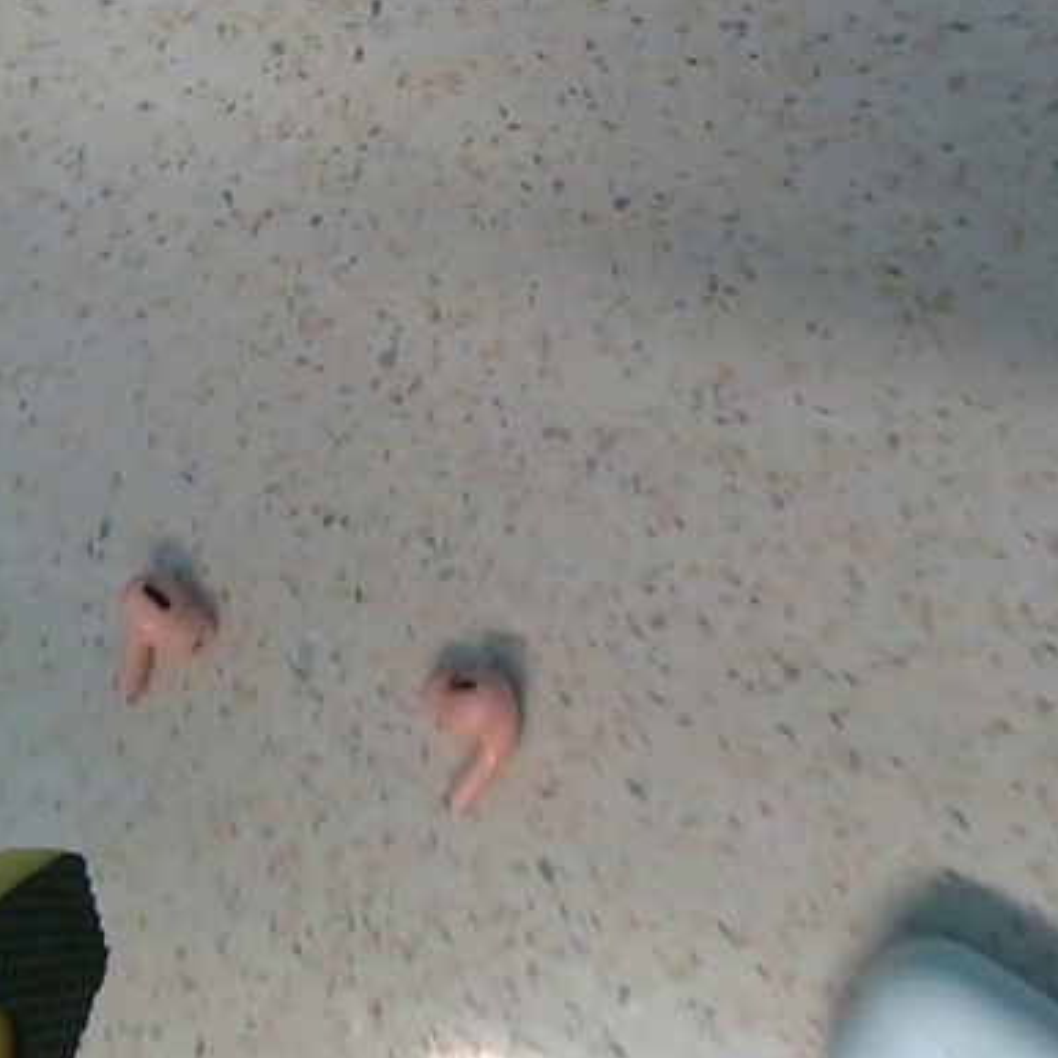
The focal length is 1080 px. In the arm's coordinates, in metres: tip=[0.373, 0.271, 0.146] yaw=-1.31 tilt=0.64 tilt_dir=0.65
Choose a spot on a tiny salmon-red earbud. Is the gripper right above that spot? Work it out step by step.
Tiny salmon-red earbud: pixel (472, 705)
Where the gripper would land: (777, 750)
Offset right in the image: about -0.060 m
Offset up in the image: about 0.010 m
Image right, in the arm's axes = (cos(yaw), sin(yaw)) = (cos(-1.31), sin(-1.31)) = (0.258, -0.966)
Image up, in the arm's axes = (-sin(yaw), cos(yaw)) = (0.966, 0.258)
Move = offset right * image right + offset up * image up = -0.060 * (0.258, -0.966) + 0.010 * (0.966, 0.258) = (-0.006, 0.061) m
Goal = tip + move = (0.373, 0.271) + (-0.006, 0.061) = (0.367, 0.332) m
Length of the move = sqrt((-0.006)^2 + 0.061^2) = 0.061 m
Lined up (within 0.02 m)? 0.061 >= 0.02, so no
